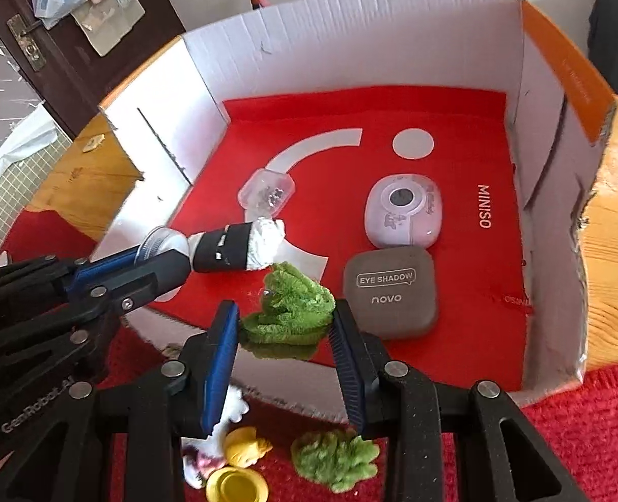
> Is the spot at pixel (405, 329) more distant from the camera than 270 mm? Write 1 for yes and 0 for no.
0
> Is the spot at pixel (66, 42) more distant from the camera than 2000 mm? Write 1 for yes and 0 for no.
0
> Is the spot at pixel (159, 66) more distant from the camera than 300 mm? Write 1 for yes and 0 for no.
0
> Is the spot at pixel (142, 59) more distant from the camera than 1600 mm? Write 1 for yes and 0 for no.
0
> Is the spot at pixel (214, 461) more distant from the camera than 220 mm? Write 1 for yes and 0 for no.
0
